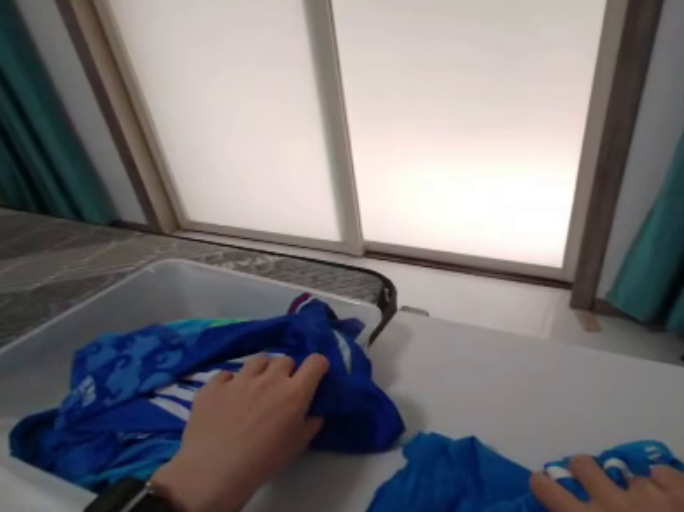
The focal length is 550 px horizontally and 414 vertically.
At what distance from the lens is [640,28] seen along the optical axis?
3.515 feet

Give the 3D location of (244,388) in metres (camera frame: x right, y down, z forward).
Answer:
(-0.069, 0.125, 0.421)

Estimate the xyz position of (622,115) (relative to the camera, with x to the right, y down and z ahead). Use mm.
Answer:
(675, -450, 1232)

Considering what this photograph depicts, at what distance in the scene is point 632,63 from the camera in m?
1.141

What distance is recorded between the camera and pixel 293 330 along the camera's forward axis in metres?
0.509

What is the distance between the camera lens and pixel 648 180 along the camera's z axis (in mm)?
1263

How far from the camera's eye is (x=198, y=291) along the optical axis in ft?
2.290

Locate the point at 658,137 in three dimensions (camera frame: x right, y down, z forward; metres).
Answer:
(0.727, -0.361, 1.173)

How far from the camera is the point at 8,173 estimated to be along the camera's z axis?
2.340 metres

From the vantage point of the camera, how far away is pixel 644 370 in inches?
20.36

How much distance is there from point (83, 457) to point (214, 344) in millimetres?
153

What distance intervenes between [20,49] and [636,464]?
2.349 meters

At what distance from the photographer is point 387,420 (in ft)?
1.560

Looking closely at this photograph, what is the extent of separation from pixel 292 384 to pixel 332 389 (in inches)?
2.79

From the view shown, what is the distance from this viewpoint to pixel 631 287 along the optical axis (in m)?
1.479
